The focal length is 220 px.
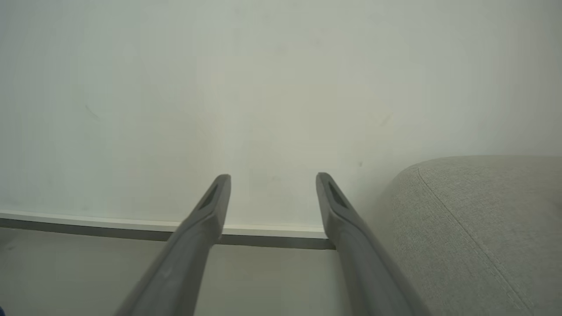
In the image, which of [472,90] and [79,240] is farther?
[79,240]

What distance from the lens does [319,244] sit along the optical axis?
21.11 inches

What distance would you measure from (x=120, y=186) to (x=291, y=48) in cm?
48.5

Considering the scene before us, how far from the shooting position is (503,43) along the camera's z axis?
11.76 inches

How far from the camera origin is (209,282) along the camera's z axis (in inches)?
18.57

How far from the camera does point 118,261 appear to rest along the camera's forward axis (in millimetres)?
517

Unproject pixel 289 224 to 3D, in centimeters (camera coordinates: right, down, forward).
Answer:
(1.8, 11.9, 51.6)

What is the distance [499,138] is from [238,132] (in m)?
0.471

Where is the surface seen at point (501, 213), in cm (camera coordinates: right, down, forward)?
(19.4, 3.5, 18.3)

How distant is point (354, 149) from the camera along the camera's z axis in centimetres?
40.3

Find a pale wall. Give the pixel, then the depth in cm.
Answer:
(264, 88), 36.5 cm

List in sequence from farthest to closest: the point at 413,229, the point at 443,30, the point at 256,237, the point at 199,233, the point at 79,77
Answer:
the point at 256,237 → the point at 79,77 → the point at 443,30 → the point at 413,229 → the point at 199,233

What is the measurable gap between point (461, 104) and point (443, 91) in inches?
1.61

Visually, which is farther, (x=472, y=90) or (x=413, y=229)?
(x=472, y=90)

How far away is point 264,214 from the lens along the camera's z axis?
50.7 cm

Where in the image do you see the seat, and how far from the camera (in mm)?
(483, 228), 180 mm

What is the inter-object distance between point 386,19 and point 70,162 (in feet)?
2.260

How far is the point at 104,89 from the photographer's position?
0.389 meters

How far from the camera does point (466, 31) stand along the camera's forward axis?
29.7 centimetres
